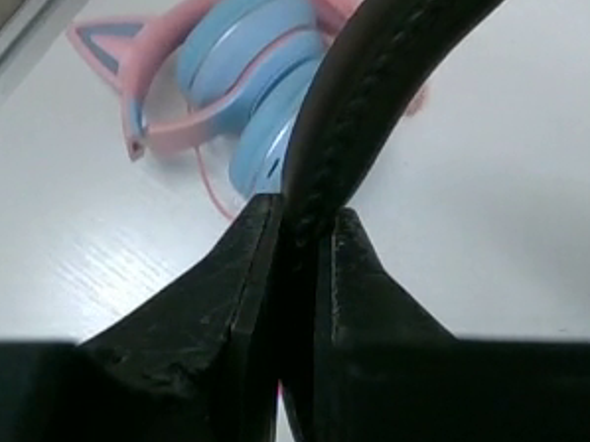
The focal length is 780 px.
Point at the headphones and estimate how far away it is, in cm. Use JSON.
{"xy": [249, 42], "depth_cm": 40.8}
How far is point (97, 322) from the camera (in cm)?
43.5
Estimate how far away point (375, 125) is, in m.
0.125
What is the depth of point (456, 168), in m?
0.469
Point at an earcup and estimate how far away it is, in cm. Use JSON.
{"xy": [267, 8], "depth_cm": 41.6}
